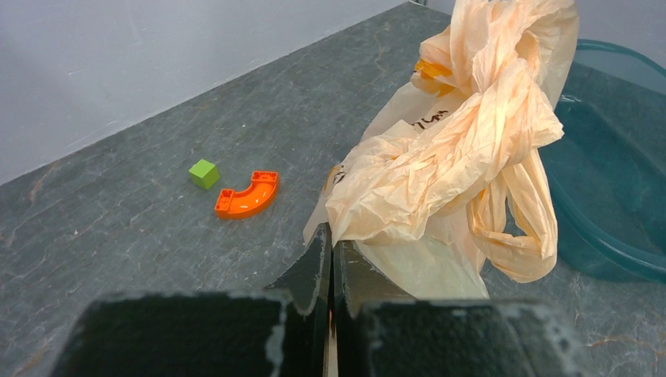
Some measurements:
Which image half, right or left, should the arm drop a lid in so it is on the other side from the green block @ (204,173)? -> Right.
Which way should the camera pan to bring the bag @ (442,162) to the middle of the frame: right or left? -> Right.
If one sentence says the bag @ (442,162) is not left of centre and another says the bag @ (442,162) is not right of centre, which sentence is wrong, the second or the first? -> The second.
